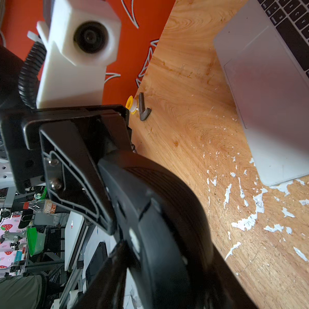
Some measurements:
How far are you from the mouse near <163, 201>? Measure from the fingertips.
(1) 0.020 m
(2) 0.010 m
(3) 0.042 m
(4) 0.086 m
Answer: (3)
